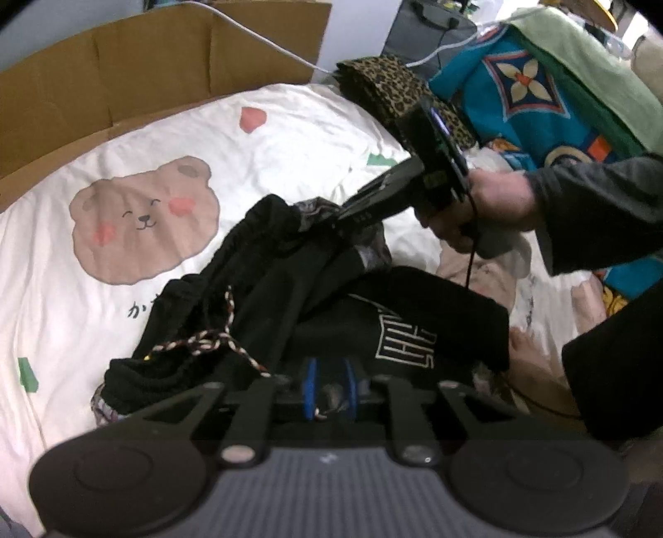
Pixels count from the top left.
the point at x=413, y=432/the leopard-print cloth located at x=398, y=91 farther from lens	the leopard-print cloth located at x=398, y=91
the point at x=584, y=229/the point at x=225, y=217 farther from lens	the point at x=225, y=217
the point at x=532, y=316/the point at x=574, y=209 farther from lens	the point at x=532, y=316
